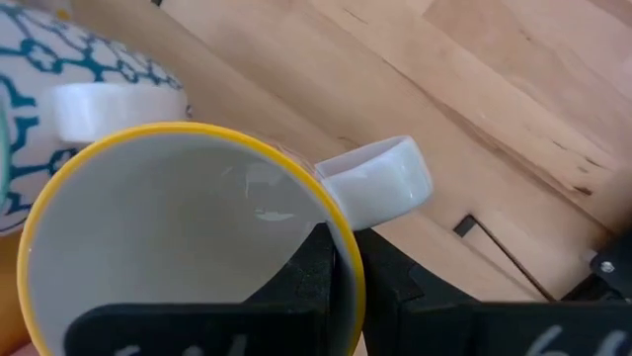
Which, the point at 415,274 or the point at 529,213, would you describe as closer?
the point at 415,274

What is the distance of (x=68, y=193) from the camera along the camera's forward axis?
0.299ft

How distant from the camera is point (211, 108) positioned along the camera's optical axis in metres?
0.18

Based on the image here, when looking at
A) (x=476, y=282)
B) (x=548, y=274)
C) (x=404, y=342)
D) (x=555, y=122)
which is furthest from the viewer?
(x=548, y=274)

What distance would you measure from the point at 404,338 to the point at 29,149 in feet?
0.36

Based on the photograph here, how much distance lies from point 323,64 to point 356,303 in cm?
26.7

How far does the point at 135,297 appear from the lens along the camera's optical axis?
0.376 ft

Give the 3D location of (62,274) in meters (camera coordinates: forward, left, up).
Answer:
(0.099, 0.078, -0.029)

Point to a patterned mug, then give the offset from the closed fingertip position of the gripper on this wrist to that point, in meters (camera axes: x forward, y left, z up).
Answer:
[79, 74], offset (-0.001, 0.090, 0.055)

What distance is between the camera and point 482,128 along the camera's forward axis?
29.2cm

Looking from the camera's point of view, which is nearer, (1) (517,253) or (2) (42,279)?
(2) (42,279)

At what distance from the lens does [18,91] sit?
0.09m

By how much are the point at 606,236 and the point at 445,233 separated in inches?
8.96

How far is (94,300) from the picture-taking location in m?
0.11

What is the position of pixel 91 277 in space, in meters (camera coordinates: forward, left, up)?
(0.105, 0.073, -0.031)

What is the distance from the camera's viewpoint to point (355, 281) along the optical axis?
0.272 ft

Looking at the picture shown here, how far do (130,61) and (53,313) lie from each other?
0.10 m

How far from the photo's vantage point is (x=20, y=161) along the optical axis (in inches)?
3.56
